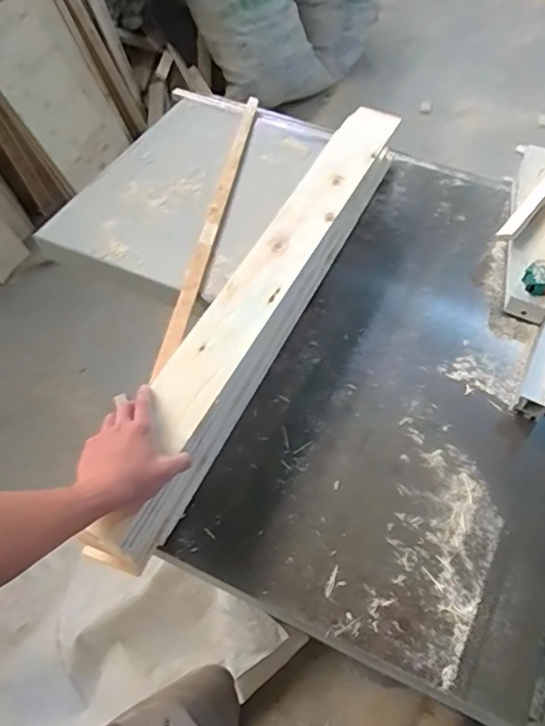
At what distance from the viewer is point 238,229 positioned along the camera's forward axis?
985 mm

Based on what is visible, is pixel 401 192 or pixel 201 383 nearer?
pixel 201 383

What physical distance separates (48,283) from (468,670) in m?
1.304

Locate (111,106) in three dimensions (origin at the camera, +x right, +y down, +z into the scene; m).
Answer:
(-0.378, -0.604, 1.403)

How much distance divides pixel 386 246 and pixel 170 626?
891 mm

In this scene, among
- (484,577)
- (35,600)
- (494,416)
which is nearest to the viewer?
(484,577)

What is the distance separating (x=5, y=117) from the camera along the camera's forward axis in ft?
3.859

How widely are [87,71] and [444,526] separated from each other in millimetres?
1222

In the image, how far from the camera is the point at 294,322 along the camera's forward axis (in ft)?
2.893

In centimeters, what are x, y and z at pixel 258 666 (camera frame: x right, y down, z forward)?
(-3.1, 66.1, 109.4)

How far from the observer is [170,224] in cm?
98.1

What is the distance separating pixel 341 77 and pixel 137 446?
175.6 centimetres

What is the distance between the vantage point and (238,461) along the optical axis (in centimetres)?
76.9

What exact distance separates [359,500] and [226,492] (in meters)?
0.190

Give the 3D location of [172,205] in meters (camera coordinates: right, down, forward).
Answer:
(-0.170, -0.268, 0.989)

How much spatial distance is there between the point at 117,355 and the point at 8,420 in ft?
1.045

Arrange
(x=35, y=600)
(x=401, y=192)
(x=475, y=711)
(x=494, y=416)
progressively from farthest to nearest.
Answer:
1. (x=35, y=600)
2. (x=401, y=192)
3. (x=494, y=416)
4. (x=475, y=711)

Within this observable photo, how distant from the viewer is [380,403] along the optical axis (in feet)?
2.733

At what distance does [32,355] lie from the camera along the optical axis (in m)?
1.398

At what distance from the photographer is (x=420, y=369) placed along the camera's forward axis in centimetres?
86.2

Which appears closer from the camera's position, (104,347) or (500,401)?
(500,401)

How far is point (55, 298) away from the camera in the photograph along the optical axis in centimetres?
145.4

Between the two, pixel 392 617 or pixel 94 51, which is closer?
pixel 392 617
